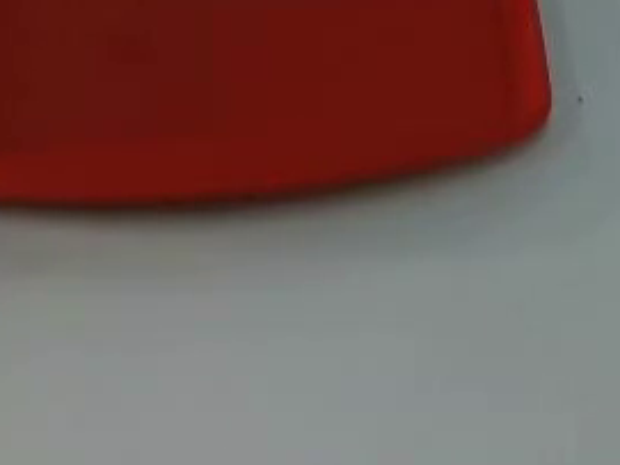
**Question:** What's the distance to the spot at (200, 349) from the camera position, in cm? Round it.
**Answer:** 47 cm

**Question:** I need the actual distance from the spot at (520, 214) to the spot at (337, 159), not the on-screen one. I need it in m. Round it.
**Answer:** 0.07 m

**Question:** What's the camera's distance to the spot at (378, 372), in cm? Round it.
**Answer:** 45 cm

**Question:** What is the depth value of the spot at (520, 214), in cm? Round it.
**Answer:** 49 cm

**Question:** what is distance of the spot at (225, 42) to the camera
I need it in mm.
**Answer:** 553 mm

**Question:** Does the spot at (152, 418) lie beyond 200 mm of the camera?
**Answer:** yes

